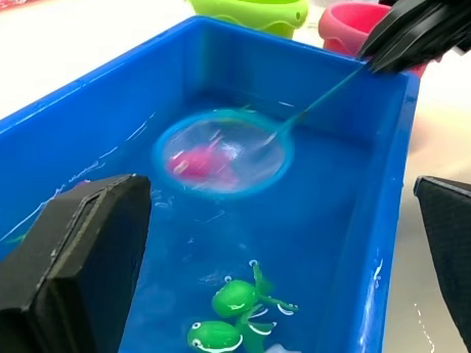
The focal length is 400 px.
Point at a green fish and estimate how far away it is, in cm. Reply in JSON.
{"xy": [213, 338], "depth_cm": 17.1}
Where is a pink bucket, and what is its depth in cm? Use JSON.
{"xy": [342, 38], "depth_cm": 26.8}
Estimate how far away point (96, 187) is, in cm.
7.6
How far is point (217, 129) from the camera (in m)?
0.298
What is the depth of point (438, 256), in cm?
9.0
